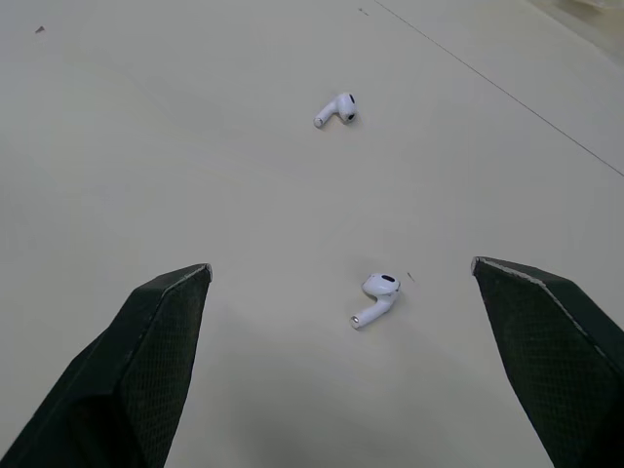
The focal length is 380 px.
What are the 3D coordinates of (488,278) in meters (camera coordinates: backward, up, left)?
(-0.096, -0.011, -0.045)

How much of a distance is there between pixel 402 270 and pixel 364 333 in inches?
1.61

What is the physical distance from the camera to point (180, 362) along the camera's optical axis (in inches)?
3.14

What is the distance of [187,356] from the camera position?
0.084 meters

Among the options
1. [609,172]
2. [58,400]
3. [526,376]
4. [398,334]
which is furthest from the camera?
[609,172]

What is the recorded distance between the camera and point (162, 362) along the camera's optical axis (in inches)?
2.75

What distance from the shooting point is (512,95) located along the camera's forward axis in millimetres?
293

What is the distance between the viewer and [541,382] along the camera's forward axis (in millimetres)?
73

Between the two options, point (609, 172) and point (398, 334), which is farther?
point (609, 172)

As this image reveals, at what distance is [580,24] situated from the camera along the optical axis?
365 mm

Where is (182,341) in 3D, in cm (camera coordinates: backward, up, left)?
(-8.1, -2.3, 2.8)

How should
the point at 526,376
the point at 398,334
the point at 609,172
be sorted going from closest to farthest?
the point at 526,376 → the point at 398,334 → the point at 609,172

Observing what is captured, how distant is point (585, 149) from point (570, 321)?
10.84 inches

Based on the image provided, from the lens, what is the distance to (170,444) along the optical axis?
0.073m

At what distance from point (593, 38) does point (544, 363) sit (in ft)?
1.384

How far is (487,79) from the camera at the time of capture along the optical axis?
296mm

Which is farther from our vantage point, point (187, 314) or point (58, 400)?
point (187, 314)

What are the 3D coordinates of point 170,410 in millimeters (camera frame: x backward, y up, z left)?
(-73, -34, 28)

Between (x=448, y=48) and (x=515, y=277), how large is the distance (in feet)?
0.930

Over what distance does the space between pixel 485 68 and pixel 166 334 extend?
1.061 ft

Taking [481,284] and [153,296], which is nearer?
[153,296]

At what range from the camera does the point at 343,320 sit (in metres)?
0.169

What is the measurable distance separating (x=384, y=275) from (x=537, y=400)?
108mm
